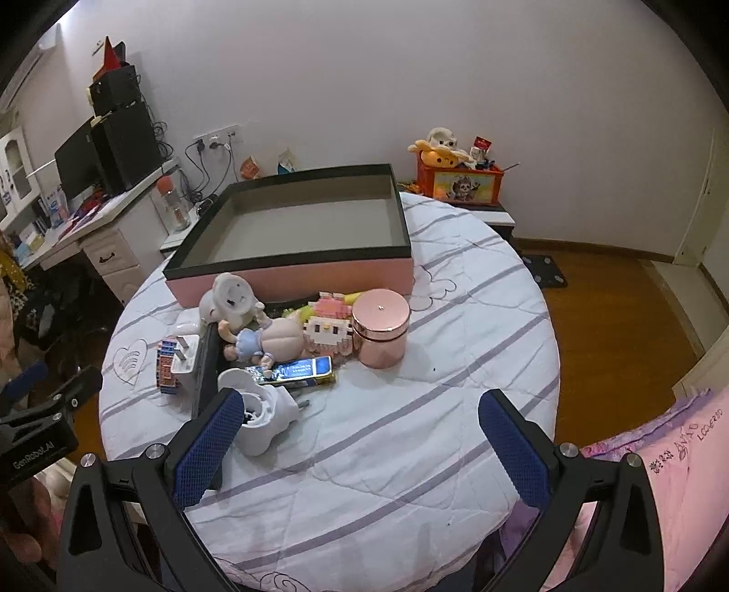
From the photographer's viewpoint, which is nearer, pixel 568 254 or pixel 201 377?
pixel 201 377

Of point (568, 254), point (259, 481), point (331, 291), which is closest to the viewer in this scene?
point (259, 481)

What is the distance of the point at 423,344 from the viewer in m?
0.246

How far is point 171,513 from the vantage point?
4.1 centimetres

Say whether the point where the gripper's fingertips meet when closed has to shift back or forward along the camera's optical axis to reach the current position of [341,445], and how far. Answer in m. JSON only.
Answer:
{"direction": "forward", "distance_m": 0.062}

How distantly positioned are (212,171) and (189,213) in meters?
0.236

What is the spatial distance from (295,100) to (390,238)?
100.7 centimetres

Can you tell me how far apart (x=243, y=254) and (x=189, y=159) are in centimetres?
115.7

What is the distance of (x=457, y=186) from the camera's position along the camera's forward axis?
0.972 m

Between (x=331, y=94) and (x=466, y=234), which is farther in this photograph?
(x=331, y=94)

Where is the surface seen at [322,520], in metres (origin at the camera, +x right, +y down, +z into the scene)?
(-0.025, 0.142, 0.153)

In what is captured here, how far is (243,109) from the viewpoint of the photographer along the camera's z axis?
907 millimetres

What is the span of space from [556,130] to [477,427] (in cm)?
149.0

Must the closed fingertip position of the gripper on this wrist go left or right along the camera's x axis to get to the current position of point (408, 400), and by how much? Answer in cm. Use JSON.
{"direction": "right", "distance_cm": 3.8}

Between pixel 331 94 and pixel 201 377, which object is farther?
pixel 331 94

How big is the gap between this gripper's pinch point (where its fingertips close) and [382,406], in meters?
0.090

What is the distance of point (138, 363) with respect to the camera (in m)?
0.251

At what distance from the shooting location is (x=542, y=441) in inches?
2.62

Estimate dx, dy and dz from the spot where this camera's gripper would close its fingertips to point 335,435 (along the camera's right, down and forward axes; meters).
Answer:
(-0.019, 0.056, 0.068)

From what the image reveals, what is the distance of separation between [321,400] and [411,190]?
1.102 meters

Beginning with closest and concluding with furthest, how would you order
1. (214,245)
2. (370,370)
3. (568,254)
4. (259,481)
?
1. (259,481)
2. (370,370)
3. (214,245)
4. (568,254)

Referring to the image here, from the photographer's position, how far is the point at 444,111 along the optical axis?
3.063ft

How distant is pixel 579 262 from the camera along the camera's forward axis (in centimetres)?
136.5

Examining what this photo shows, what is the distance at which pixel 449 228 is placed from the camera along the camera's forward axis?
1.177 ft

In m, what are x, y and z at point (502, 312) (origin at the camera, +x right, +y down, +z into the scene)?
(0.146, 0.000, 0.261)

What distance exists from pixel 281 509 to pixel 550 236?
1838 mm

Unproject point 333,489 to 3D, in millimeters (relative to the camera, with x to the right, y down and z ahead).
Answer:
(-18, 124, 168)
